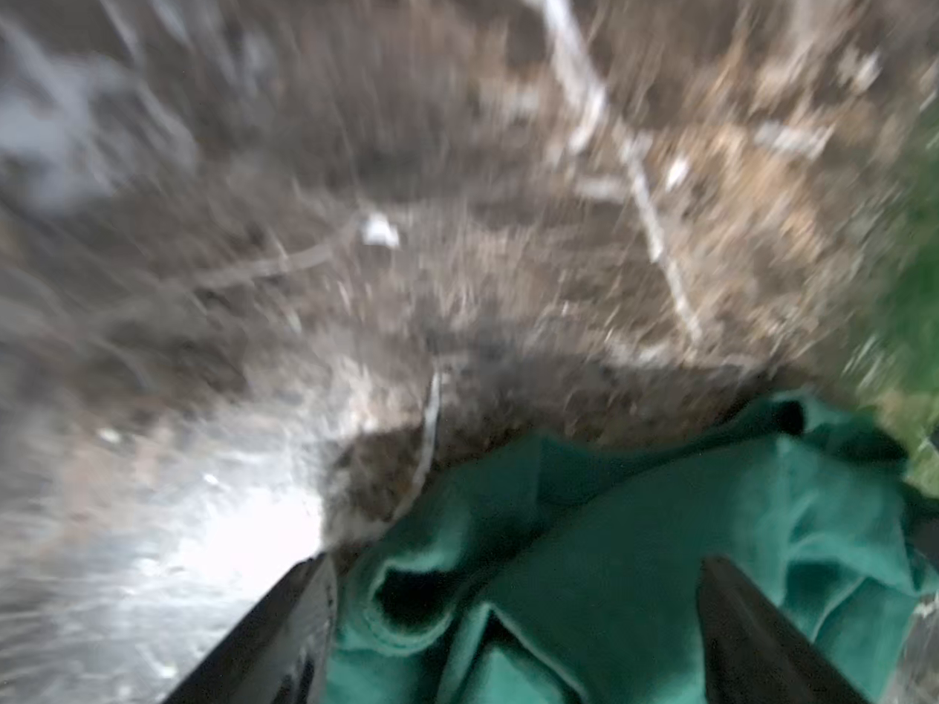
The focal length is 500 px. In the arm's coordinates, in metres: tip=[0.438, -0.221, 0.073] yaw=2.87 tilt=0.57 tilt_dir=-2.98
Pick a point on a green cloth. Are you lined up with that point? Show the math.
Green cloth: at (458, 660)
Spot straight below the gripper: (410, 448)
Error right in the image: about 0.000 m
Error up in the image: about -0.040 m
Image right, in the arm's axes = (cos(yaw), sin(yaw)) = (cos(2.87), sin(2.87)) = (-0.963, 0.268)
Image up, in the arm's axes = (-sin(yaw), cos(yaw)) = (-0.268, -0.963)
Move = error right * image right + error up * image up = 0.000 * (-0.963, 0.268) + (-0.040) * (-0.268, -0.963) = (0.011, 0.039) m
Target = tip + move = (0.438, -0.221) + (0.011, 0.039) = (0.449, -0.182) m
Distance to move = sqrt(0.011^2 + 0.039^2) = 0.041 m
Lined up (within 0.02 m)? 0.041 >= 0.02, so no
